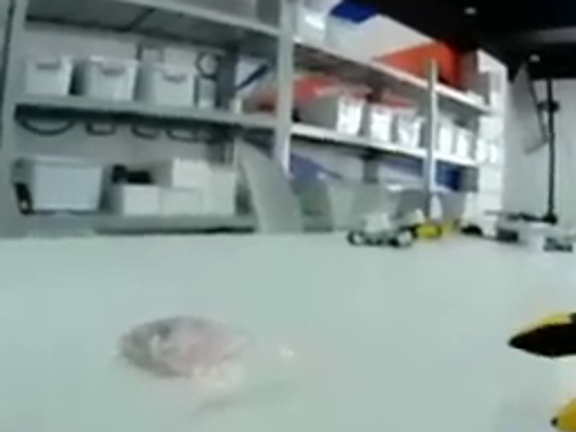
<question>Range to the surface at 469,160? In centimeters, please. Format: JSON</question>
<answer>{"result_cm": 450.8}</answer>
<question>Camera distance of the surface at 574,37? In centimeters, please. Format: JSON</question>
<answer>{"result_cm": 455.5}</answer>
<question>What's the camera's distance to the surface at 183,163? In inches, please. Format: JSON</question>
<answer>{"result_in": 102.8}</answer>
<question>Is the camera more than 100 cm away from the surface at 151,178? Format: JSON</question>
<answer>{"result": true}</answer>
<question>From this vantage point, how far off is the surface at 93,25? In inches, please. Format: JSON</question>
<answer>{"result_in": 104.6}</answer>
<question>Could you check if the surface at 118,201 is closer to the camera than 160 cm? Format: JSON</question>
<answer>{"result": false}</answer>
